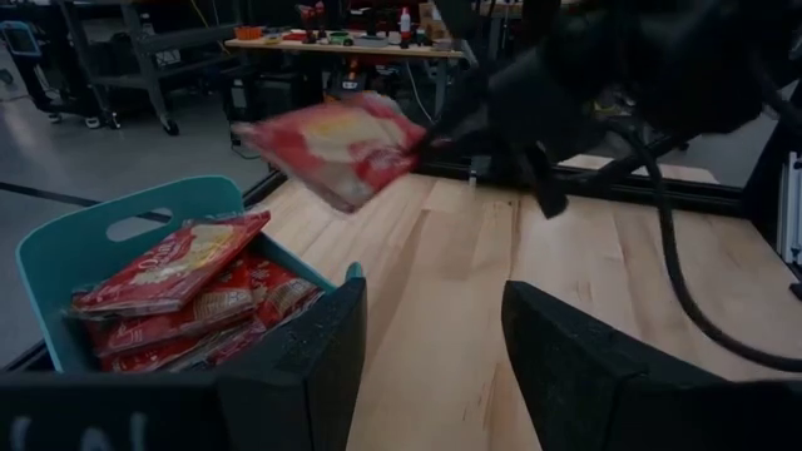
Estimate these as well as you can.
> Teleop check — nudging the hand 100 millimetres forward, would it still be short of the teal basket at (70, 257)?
yep
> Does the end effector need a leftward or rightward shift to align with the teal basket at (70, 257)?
From what I can see, left.
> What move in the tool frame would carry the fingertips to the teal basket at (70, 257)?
It's 296 millimetres to the left, 84 millimetres down and 216 millimetres forward in the gripper's frame.
